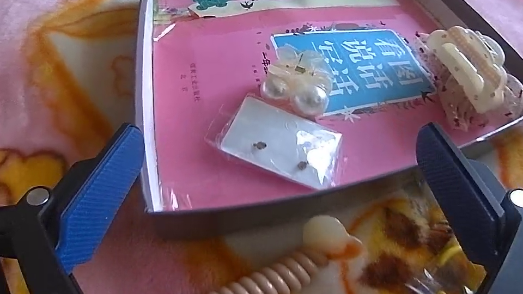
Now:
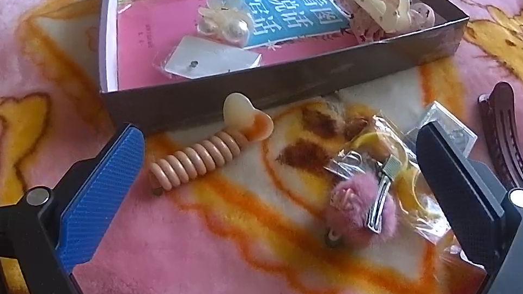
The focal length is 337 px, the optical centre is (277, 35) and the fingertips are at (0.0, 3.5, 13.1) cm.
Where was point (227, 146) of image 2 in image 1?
[306, 270]
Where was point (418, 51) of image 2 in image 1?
[504, 138]
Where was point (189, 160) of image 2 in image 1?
[258, 289]
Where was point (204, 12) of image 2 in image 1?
[273, 69]
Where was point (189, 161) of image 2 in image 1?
[259, 289]
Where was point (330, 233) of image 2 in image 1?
out of view
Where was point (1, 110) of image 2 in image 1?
[3, 174]
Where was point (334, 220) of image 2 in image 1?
out of view
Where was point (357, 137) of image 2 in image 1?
[443, 251]
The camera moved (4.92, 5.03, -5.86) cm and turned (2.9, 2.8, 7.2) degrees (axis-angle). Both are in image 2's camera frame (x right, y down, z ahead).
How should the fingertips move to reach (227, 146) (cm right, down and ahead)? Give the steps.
In image 1: (306, 270)
Lens distortion: too large to triangulate
Estimated depth ~ 18.0 cm
Right of the camera ~ -2.8 cm
Down from the camera ~ 6.2 cm
Offset = (right, down, depth) - fingertips = (-2.8, 6.2, 18.0) - (0.0, 3.5, 13.1) = (-2.8, 2.7, 4.9) cm
Between the fingers? no
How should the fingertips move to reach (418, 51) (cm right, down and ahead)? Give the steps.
In image 1: (504, 138)
Lens distortion: too large to triangulate
Estimated depth ~ 25.8 cm
Right of the camera ~ 11.5 cm
Down from the camera ~ 1.4 cm
Offset = (right, down, depth) - fingertips = (11.5, 1.4, 25.8) - (0.0, 3.5, 13.1) = (11.5, -2.1, 12.7) cm
Between the fingers? no
